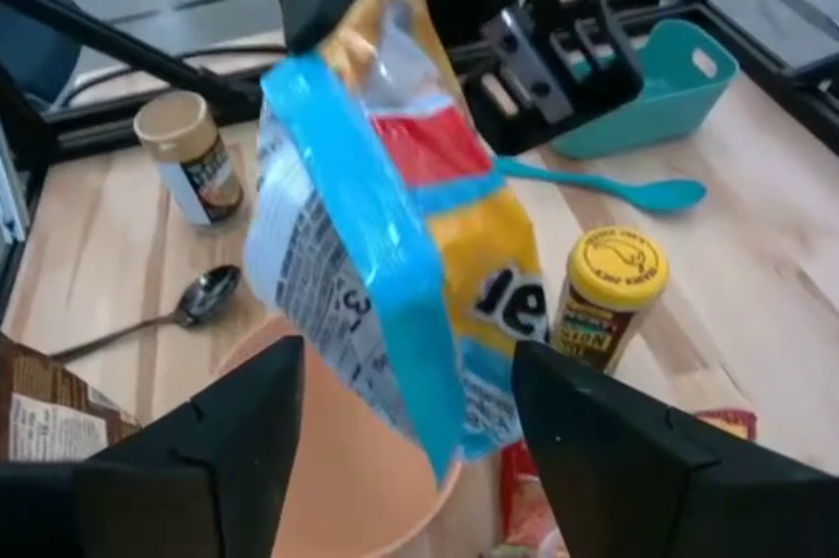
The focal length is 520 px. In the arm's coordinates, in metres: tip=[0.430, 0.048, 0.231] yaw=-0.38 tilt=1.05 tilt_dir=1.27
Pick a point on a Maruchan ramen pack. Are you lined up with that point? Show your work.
Maruchan ramen pack: pixel (392, 247)
Spot straight below the gripper: (411, 360)
Offset right in the picture ≈ -0.001 m
Offset up in the picture ≈ -0.001 m
Picture right, in the arm's axes = (cos(yaw), sin(yaw)) = (cos(-0.38), sin(-0.38)) = (0.929, -0.371)
Picture up, in the arm's axes = (-sin(yaw), cos(yaw)) = (0.371, 0.929)
Move = offset right × picture right + offset up × picture up = -0.001 × (0.929, -0.371) + (-0.001) × (0.371, 0.929) = (-0.001, -0.001) m
New position = tip + move = (0.430, 0.048) + (-0.001, -0.001) = (0.429, 0.047) m
Length of the move = √((-0.001)² + (-0.001)²) = 0.001 m
Lined up (within 0.02 m)? 0.001 < 0.02, so yes
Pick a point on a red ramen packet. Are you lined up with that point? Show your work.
Red ramen packet: pixel (525, 531)
Spot straight below the gripper: (411, 360)
Offset right in the picture ≈ 0.046 m
Offset up in the picture ≈ 0.010 m, after correcting for the viewing angle (in raw pixels, the point is below the landing spot)
Picture right, in the arm's axes = (cos(yaw), sin(yaw)) = (cos(-0.38), sin(-0.38)) = (0.929, -0.371)
Picture up, in the arm's axes = (-sin(yaw), cos(yaw)) = (0.371, 0.929)
Move = offset right × picture right + offset up × picture up = 0.046 × (0.929, -0.371) + 0.010 × (0.371, 0.929) = (0.046, -0.008) m
New position = tip + move = (0.430, 0.048) + (0.046, -0.008) = (0.476, 0.040) m
Length of the move = √(0.046² + (-0.008)²) = 0.047 m
Lined up (within 0.02 m)? 0.047 ≥ 0.02, so no
